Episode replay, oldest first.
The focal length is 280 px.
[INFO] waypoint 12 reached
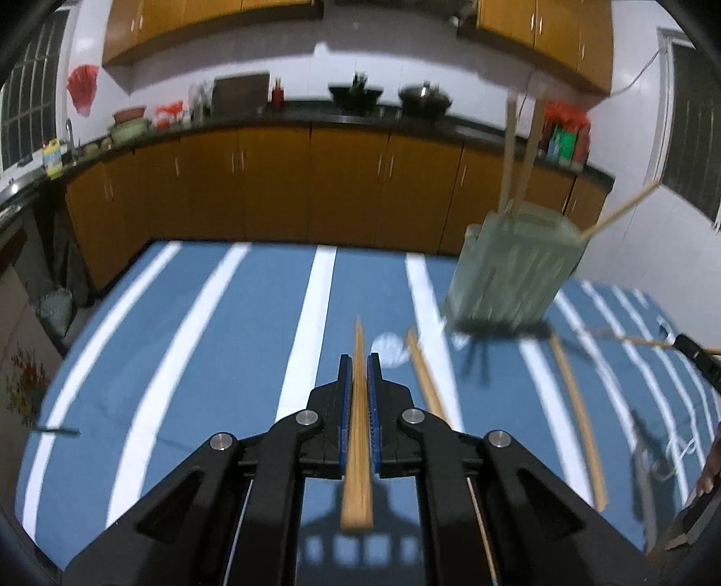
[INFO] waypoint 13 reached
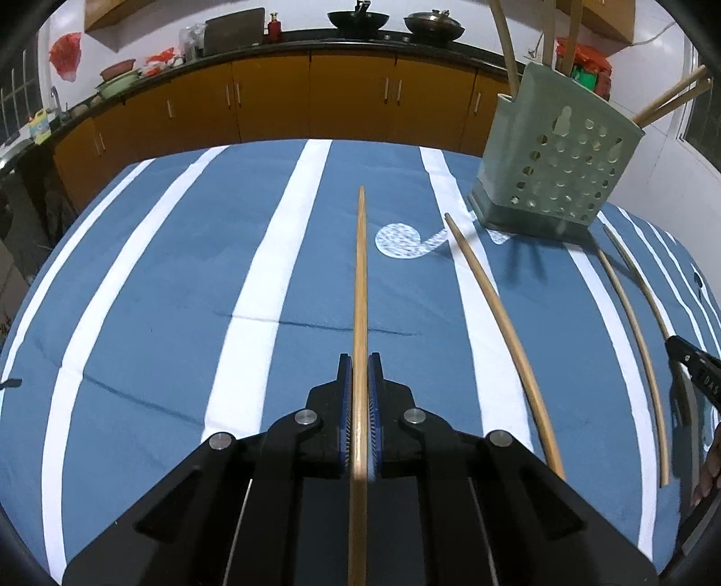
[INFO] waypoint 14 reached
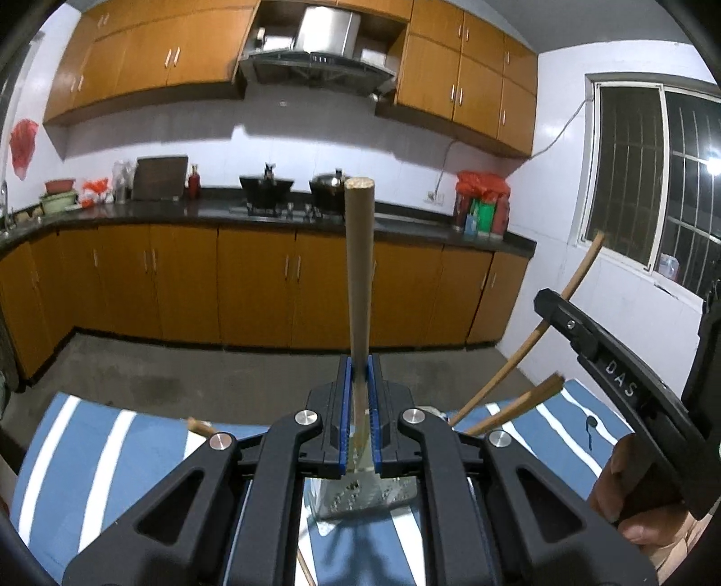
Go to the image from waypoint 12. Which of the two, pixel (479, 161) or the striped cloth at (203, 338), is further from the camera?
Measured from the camera, the farther of pixel (479, 161) and the striped cloth at (203, 338) is pixel (479, 161).
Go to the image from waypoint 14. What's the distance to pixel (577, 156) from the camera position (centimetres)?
The depth at pixel (577, 156) is 119.5cm.
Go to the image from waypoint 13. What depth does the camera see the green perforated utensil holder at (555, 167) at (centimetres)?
Along the camera's viewing axis, the green perforated utensil holder at (555, 167) is 15.7cm out.
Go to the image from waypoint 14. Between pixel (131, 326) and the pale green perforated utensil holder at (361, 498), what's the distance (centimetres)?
Between pixel (131, 326) and the pale green perforated utensil holder at (361, 498), the distance is 161.6cm.
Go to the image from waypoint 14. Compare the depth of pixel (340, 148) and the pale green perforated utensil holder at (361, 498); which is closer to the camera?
Between pixel (340, 148) and the pale green perforated utensil holder at (361, 498), the one closer to the camera is the pale green perforated utensil holder at (361, 498).
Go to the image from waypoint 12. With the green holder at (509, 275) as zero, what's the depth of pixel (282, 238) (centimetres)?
The depth of pixel (282, 238) exceeds that of the green holder at (509, 275) by 126.8cm.
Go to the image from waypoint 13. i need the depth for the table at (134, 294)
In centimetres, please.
Along the camera's viewing axis, the table at (134, 294) is 14.4cm out.
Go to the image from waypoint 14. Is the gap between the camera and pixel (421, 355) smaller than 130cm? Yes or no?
no
